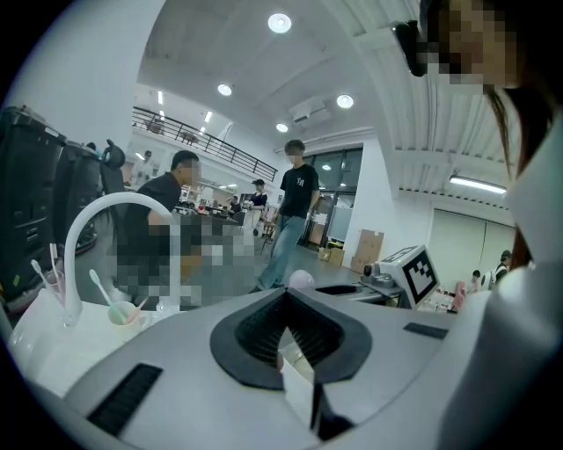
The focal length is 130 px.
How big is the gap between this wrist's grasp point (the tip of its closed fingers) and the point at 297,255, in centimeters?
363.9

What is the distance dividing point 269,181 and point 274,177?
395mm

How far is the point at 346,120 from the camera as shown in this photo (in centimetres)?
414.3

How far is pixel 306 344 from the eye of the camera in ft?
0.237

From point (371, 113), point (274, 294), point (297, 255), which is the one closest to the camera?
point (274, 294)

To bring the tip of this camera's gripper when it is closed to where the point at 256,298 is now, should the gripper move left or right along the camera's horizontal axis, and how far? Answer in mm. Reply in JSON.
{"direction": "left", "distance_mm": 27}

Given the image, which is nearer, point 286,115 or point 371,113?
point 371,113

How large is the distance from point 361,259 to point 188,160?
420.5 centimetres

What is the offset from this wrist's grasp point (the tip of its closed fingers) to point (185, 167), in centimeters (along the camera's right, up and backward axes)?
(-73.1, 46.9, -69.9)

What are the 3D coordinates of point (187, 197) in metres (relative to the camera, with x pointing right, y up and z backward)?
(-4.033, 1.118, -4.878)

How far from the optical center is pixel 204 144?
4698mm

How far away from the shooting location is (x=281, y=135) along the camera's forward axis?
5995 millimetres

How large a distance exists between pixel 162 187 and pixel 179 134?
5.749 m

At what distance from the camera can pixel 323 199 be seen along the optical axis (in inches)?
205.23

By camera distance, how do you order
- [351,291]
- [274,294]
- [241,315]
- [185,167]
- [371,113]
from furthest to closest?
1. [371,113]
2. [185,167]
3. [351,291]
4. [274,294]
5. [241,315]

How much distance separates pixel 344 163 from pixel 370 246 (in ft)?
11.349

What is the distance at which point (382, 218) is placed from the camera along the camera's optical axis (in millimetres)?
3387

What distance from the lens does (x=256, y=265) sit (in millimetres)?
2172

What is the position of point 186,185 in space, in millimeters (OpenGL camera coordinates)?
(-742, 299, -875)

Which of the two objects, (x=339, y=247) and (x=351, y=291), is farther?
(x=339, y=247)

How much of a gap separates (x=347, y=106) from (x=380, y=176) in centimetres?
258.0

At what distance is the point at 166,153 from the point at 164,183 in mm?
5220

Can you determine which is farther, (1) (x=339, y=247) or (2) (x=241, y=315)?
(1) (x=339, y=247)

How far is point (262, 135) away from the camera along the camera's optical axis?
598.2 cm

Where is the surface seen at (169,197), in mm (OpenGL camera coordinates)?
(-711, 165, -676)

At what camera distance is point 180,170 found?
794 millimetres

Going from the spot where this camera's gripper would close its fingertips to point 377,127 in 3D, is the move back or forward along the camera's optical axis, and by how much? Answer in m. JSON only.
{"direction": "forward", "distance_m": 1.181}
